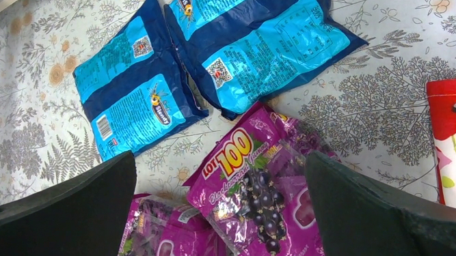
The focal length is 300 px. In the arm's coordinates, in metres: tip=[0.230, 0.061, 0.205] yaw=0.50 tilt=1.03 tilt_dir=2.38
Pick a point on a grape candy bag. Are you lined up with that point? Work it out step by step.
Grape candy bag: pixel (173, 248)
Spot straight below the gripper: (297, 149)
Offset right in the picture ≈ -0.126 m
Offset up in the picture ≈ -0.105 m
Picture right, in the arm's axes = (cos(yaw), sin(yaw)) = (cos(0.50), sin(0.50)) = (0.878, 0.479)
Picture up, in the arm's axes = (-sin(yaw), cos(yaw)) = (-0.479, 0.878)
Move = offset right · picture right + offset up · picture up = -0.126 · (0.878, 0.479) + (-0.105) · (-0.479, 0.878) = (-0.060, -0.153) m
Target = tip + move = (0.230, 0.061) + (-0.060, -0.153) = (0.170, -0.092) m
Distance to move = √((-0.060)² + (-0.153)²) = 0.164 m
Lined up (within 0.02 m)? 0.164 ≥ 0.02, so no
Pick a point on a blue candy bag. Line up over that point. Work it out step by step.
Blue candy bag: pixel (137, 98)
Spot straight below the gripper: (297, 149)
Offset right in the picture ≈ -0.211 m
Offset up in the picture ≈ 0.067 m
Picture right, in the arm's axes = (cos(yaw), sin(yaw)) = (cos(0.50), sin(0.50)) = (0.878, 0.479)
Picture up, in the arm's axes = (-sin(yaw), cos(yaw)) = (-0.479, 0.878)
Move = offset right · picture right + offset up · picture up = -0.211 · (0.878, 0.479) + 0.067 · (-0.479, 0.878) = (-0.217, -0.042) m
Target = tip + move = (0.230, 0.061) + (-0.217, -0.042) = (0.013, 0.019) m
Distance to move = √((-0.217)² + (-0.042)²) = 0.221 m
Already lined up (within 0.02 m)? 0.221 ≥ 0.02, so no
